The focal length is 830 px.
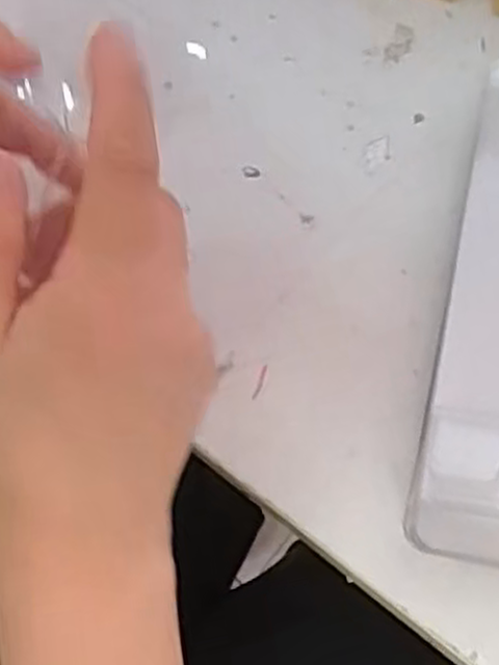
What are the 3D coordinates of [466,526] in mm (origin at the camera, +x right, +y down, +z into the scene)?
(74, 66, 274)

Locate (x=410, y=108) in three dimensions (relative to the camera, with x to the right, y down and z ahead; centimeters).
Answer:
(7.4, -10.3, 37.9)

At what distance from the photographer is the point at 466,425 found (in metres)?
0.289

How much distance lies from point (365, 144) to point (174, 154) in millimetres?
88

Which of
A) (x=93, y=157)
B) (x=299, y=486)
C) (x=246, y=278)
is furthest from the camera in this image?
(x=246, y=278)

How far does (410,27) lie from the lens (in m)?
0.400

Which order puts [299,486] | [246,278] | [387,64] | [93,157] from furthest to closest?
[387,64], [246,278], [299,486], [93,157]

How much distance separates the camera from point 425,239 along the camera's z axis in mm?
348

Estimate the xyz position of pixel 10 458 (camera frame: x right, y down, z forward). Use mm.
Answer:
(-64, 34, 231)

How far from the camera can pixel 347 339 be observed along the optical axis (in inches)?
13.27

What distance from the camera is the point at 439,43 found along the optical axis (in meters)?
0.393

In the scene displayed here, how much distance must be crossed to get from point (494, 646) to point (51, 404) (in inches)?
6.80

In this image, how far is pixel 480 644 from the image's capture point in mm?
279

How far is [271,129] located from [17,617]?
0.240 meters

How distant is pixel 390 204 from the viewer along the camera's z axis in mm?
362

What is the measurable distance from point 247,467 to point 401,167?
15.2cm

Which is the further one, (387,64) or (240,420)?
(387,64)

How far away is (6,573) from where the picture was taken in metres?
0.239

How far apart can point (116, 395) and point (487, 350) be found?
0.464ft

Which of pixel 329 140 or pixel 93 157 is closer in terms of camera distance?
pixel 93 157

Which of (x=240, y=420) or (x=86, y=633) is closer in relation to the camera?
(x=86, y=633)

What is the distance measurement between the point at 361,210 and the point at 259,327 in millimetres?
71

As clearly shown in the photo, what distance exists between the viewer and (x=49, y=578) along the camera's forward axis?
9.46 inches
